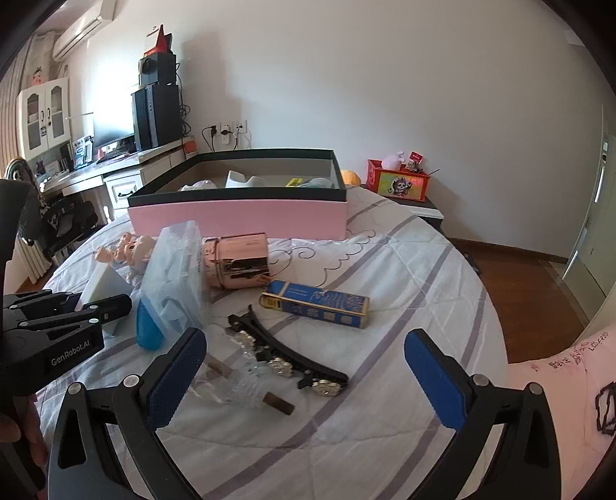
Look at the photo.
Question: What distance is there between the black hair clip near (x=287, y=356) and the spot at (x=143, y=410)? A rough figure will do.
Answer: Around 96 mm

Question: the spot at (x=443, y=415) vs the black hair clip near (x=287, y=356), which is further away
Answer: The black hair clip near (x=287, y=356)

Question: Guess how far the spot at (x=197, y=420) is from the lens. A rough figure will do.
Answer: Around 104 mm

Question: Need the camera-distance difference: the spot at (x=461, y=221) minus the spot at (x=265, y=217). A rough figure will do.
Answer: Around 1210 mm

